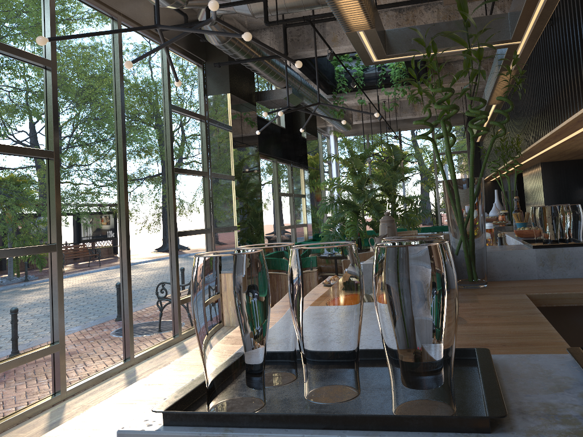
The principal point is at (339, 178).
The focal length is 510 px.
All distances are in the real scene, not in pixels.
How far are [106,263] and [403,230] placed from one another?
10512 millimetres

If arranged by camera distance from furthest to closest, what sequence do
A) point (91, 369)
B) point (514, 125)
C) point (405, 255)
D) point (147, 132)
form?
1. point (514, 125)
2. point (147, 132)
3. point (91, 369)
4. point (405, 255)

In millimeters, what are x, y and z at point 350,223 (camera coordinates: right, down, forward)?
(225, 945, 10557)

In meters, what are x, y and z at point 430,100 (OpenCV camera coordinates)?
(0.48, -0.41, 2.66)

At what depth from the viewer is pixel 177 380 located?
50.8 inches

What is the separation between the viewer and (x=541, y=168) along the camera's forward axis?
8178 mm

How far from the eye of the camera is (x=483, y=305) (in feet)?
6.49

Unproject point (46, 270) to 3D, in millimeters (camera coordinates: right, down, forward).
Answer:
(-2513, 795, 4341)

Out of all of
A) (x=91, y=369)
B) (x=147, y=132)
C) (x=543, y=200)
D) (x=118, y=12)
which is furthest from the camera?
(x=543, y=200)

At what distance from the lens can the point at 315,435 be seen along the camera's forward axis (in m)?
0.58

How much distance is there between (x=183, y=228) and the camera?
6.61m

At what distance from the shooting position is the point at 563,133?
4614 mm

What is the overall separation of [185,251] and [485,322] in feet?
18.2

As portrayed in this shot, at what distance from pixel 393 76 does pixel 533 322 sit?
8.98m

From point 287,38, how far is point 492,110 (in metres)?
4.20

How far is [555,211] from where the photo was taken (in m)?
2.57

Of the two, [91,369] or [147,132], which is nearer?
[91,369]

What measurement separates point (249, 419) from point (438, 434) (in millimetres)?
224

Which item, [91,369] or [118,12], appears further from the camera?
[118,12]

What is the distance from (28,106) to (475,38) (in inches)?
148

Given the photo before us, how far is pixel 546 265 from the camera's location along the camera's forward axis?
2.51m

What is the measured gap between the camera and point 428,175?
14.8 meters
